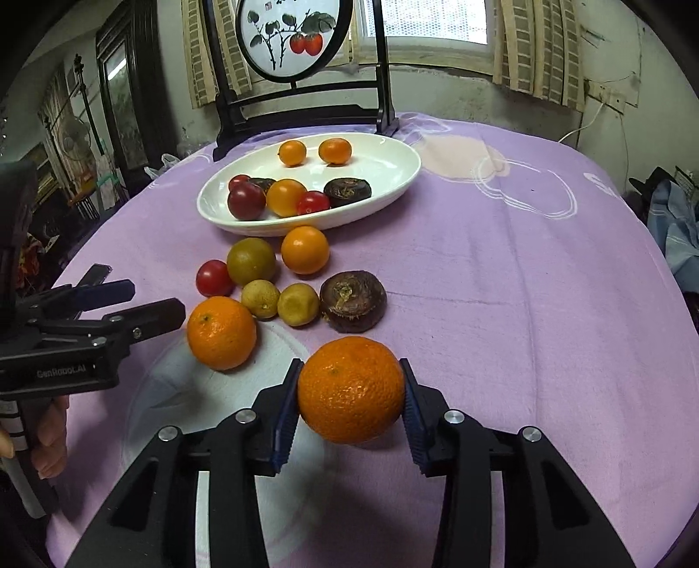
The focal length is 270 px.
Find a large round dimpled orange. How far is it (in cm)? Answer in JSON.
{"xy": [350, 388], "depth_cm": 8.8}
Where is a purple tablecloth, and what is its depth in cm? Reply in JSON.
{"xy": [502, 284], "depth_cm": 17.7}
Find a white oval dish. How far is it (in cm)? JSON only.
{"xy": [393, 174], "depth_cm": 28.6}
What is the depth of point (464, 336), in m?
0.156
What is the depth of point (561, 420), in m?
0.107
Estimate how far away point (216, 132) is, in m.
1.128
